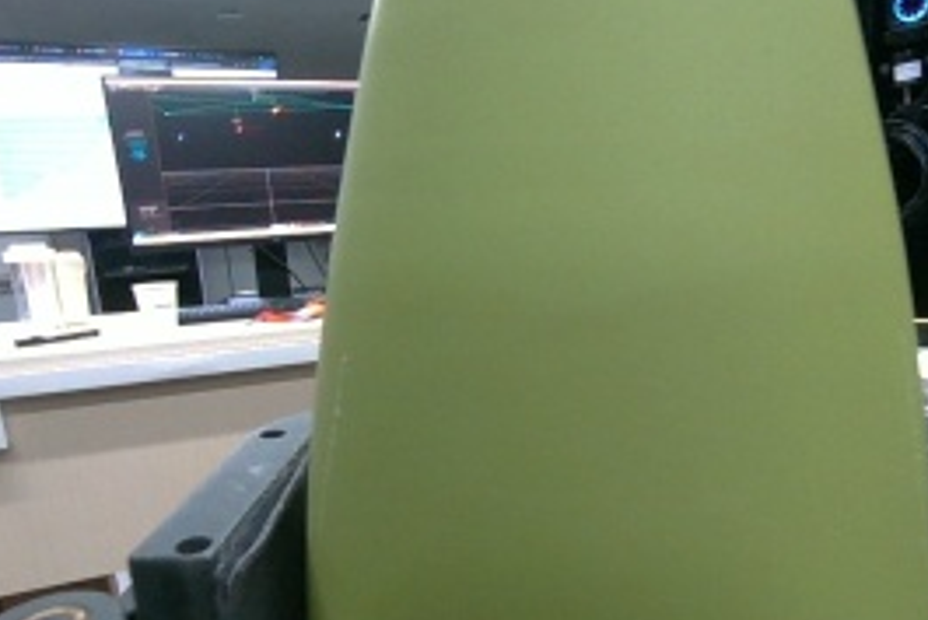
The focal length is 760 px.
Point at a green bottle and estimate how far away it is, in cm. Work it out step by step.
Location: (625, 548)
Opposite edges: (320, 399), (919, 399)
Size in pixels = 919 − 320 = 599 px
Physical size ≈ 5.6 cm
Depth = focal length × physical size ÷ size in pixels = 760 × 5.6 ÷ 599 = 7.1 cm
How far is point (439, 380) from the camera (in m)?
0.067
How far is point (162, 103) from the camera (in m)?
1.588
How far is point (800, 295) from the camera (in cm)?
6.6
